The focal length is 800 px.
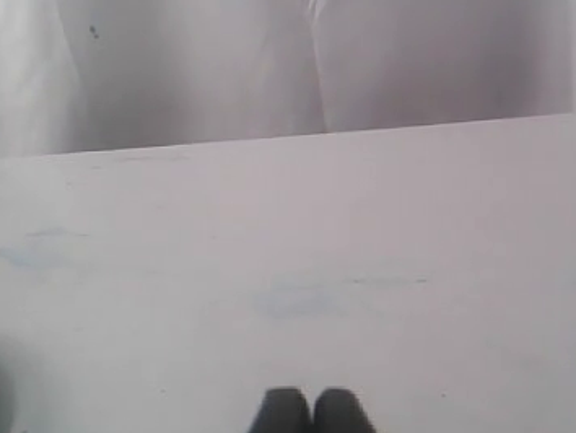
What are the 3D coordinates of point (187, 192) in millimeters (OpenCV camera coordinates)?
(-88, -21, 703)

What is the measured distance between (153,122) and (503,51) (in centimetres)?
37.5

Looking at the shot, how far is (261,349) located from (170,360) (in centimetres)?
5.5

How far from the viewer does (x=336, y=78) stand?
2.733ft

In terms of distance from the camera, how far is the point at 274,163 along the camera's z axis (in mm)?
743

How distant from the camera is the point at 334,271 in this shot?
558 mm

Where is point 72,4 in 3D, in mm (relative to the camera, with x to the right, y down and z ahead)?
(-221, -218, 833)

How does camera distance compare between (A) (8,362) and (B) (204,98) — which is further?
(B) (204,98)

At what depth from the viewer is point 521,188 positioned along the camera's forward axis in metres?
0.65

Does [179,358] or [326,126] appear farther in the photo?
[326,126]

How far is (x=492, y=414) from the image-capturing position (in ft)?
1.35

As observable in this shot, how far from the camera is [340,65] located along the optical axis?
0.83 meters

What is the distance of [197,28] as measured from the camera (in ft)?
2.72

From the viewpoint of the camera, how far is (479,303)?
503mm

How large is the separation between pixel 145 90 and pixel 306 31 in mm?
187

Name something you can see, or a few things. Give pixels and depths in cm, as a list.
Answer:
- white curtain (267, 8): 80.9 cm

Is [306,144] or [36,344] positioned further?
[306,144]

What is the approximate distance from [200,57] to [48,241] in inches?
11.38
